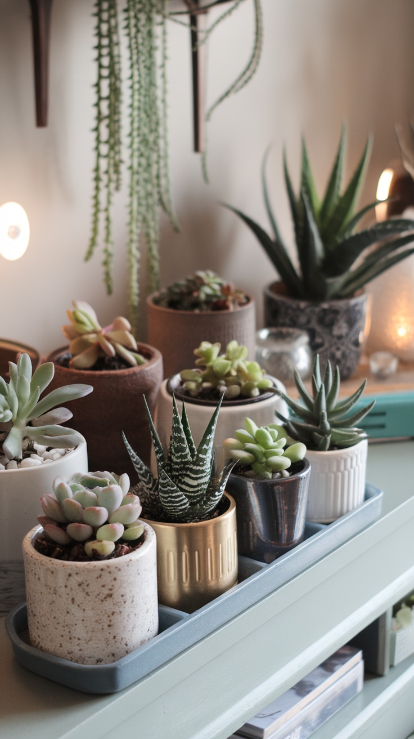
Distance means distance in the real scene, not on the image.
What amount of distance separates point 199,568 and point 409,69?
137 cm

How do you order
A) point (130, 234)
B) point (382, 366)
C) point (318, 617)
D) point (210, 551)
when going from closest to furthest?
point (210, 551) → point (318, 617) → point (130, 234) → point (382, 366)

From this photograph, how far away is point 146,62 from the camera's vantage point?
971 millimetres

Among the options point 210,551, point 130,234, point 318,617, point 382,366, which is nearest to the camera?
point 210,551

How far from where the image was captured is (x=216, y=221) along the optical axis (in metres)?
1.26

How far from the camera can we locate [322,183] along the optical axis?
4.83 feet

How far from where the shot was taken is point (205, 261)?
4.14 ft

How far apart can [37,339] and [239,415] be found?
0.38 m

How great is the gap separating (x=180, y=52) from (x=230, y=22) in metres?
0.13

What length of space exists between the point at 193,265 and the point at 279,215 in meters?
0.25

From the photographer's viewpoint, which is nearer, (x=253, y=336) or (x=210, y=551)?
(x=210, y=551)

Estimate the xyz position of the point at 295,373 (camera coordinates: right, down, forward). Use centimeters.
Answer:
(9, 0, 76)

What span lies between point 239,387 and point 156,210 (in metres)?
0.42

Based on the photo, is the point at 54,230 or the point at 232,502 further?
the point at 54,230

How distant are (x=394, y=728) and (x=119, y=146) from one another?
2.72 ft

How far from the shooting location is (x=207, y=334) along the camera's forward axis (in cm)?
96

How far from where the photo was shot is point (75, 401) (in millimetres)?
782

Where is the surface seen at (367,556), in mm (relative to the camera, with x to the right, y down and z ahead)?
(173, 202, 800)

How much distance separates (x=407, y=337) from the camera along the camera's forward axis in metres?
1.28

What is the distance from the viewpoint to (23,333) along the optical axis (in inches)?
39.0

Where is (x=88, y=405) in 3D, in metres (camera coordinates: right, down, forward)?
(-0.13, 0.04, 0.78)

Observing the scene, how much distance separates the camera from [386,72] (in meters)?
1.55

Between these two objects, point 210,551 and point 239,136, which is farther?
point 239,136
